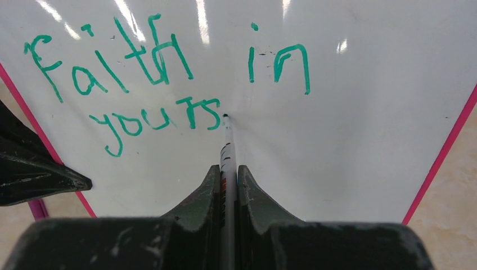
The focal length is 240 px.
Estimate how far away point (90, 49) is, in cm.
16.6
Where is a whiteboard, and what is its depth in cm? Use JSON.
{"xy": [338, 78], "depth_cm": 16.5}
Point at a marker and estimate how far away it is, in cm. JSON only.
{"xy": [229, 165], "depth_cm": 12.9}
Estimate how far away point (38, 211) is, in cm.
33.7
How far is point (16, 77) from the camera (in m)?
0.182
